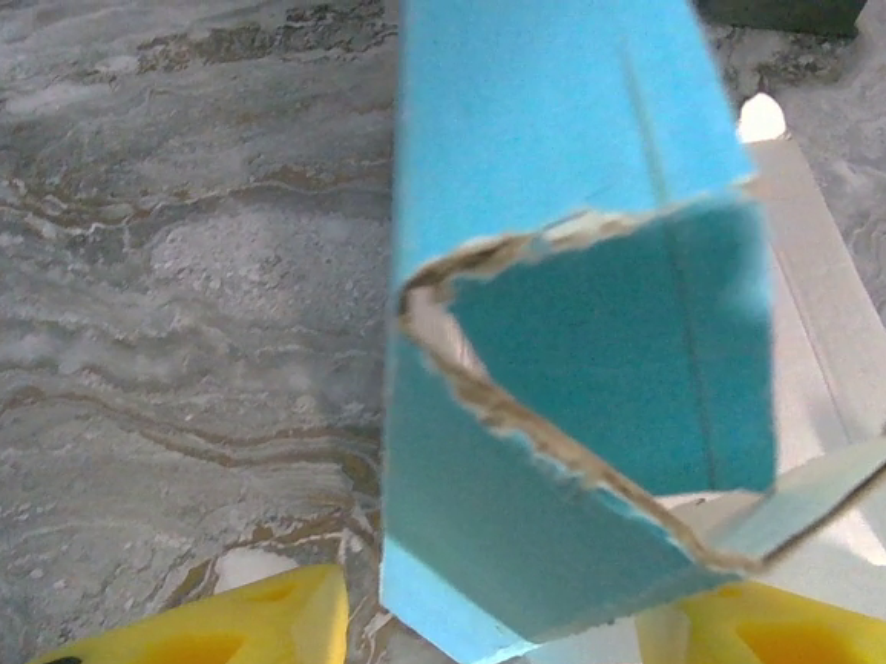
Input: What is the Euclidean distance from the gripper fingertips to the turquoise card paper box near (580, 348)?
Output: 0.056 m, roughly.
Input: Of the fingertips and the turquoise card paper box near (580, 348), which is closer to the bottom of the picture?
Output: The fingertips are nearer the bottom of the picture than the turquoise card paper box near (580, 348).
